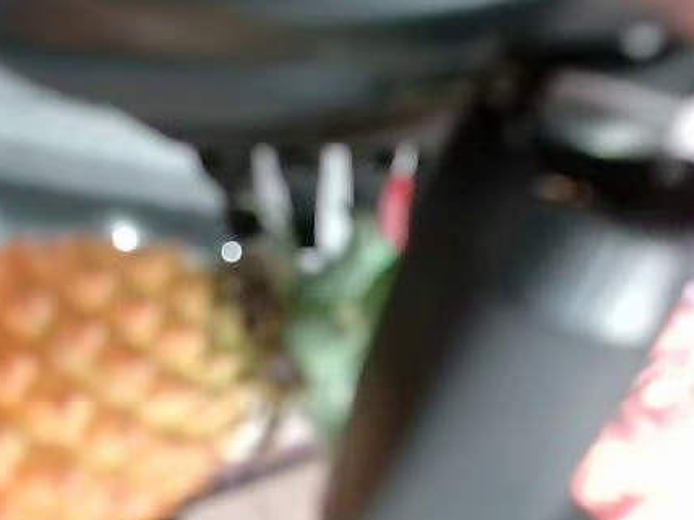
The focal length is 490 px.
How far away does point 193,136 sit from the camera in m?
0.071

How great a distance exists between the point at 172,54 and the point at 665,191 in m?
0.051

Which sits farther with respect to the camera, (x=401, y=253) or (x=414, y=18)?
(x=401, y=253)

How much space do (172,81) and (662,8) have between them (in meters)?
0.048

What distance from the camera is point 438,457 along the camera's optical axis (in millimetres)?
62

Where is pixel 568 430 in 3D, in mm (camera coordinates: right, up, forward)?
(25, -20, 56)

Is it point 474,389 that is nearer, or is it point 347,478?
point 474,389

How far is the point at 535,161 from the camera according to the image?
0.167 ft

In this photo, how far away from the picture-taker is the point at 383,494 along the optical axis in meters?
0.070

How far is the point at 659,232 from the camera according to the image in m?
0.047

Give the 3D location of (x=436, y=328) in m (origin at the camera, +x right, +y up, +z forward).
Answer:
(0.011, -0.008, 0.059)

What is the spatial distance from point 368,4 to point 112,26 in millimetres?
24

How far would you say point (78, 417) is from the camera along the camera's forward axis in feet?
0.404

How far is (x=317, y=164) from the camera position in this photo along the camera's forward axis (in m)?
0.158

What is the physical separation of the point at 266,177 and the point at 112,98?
0.100m

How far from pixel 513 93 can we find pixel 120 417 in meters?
0.126

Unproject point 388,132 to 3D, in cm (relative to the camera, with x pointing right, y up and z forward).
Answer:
(0.6, 1.8, 7.1)

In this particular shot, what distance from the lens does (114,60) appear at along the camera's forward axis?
0.052m

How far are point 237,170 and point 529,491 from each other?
0.119 m

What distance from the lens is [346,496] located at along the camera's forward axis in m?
0.078
